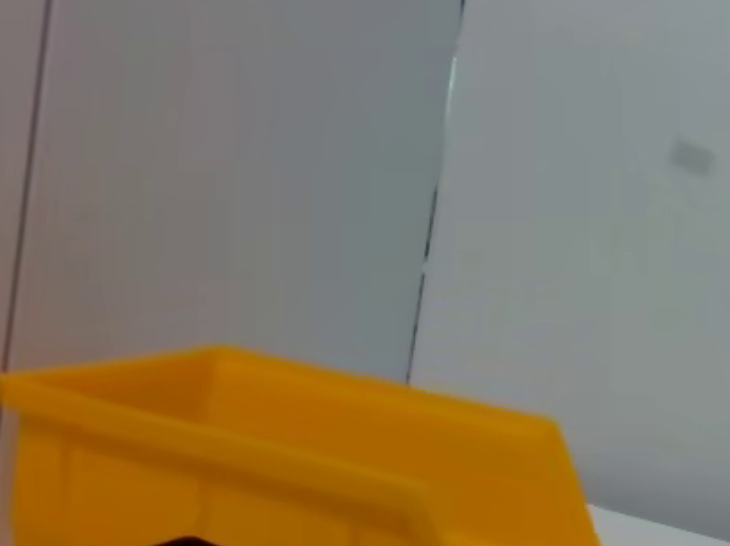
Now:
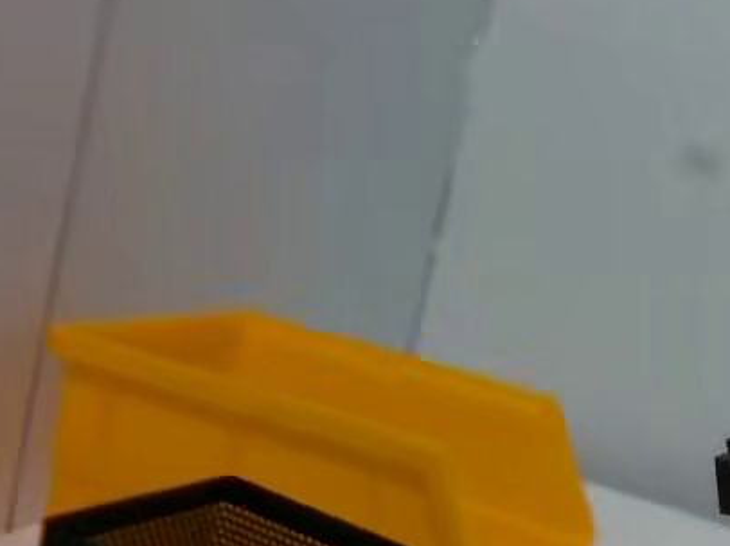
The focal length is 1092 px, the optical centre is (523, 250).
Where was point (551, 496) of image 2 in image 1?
[556, 529]
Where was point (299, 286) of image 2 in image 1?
[281, 316]
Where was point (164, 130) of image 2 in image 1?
[123, 158]
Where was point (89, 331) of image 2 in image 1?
[43, 379]
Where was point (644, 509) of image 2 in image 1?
[658, 530]
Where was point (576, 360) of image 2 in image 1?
[578, 377]
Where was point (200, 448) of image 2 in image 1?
[167, 501]
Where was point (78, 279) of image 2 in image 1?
[36, 322]
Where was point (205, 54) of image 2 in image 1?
[164, 75]
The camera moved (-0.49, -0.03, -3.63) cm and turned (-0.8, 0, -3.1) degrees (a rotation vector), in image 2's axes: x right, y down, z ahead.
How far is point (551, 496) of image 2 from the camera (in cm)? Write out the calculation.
Match in image 1: (556, 529)
Lens distortion: small
Corrected for the turn = (556, 529) rotated by (0.8, 0, 3.1) degrees = (541, 514)
Disparity in y = 514 - 496 = 18 px
Pixels from centre = 514 - 250 = 264 px
Depth = (focal length * move down - pixels from centre * move ahead) / disparity = (1092 * (-0.03) - 264 * (-3.63)) / 18 = (-32.76 - (-958.32)) / 18 = 925.56 / 18 = 51.4 cm
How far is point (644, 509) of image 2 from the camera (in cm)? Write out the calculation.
Match in image 1: (658, 530)
Lens distortion: small
Corrected for the turn = (658, 530) rotated by (0.8, 0, 3.1) degrees = (643, 521)
Disparity in y = 521 - 509 = 12 px
Pixels from centre = 521 - 250 = 271 px
Depth = (focal length * move down - pixels from centre * move ahead) / disparity = (1092 * (-0.03) - 271 * (-3.63)) / 12 = (-32.76 - (-983.73)) / 12 = 950.97 / 12 = 79.2 cm
